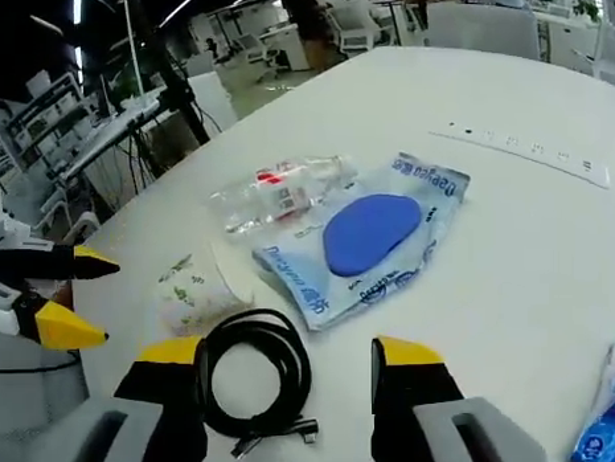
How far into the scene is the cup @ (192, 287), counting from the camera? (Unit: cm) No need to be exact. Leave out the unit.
22

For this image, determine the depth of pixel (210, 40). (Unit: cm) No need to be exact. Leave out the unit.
413

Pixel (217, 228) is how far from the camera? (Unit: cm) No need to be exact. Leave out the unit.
35

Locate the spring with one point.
no spring in this image

